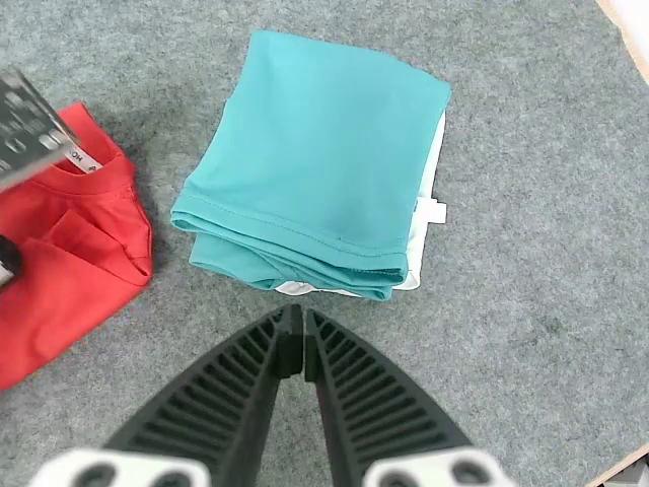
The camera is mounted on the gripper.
Relative to the folded teal shirt @ (x=325, y=152), how far back does pixel (x=597, y=25) sit in centimetres? Round it. Return JSON. -> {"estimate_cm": 11}
Relative to pixel (x=347, y=352), how far back does pixel (x=470, y=283) sit in centimetres? Round it. Return JSON. -> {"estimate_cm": 22}
Relative to pixel (x=209, y=459), how far back does pixel (x=81, y=397) sit in centimetres? Round it. Return JSON. -> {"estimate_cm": 20}
I want to know how far pixel (x=383, y=158) is from the camera. Report lengths in centimetres. Round it. Return JSON. -> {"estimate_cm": 30}
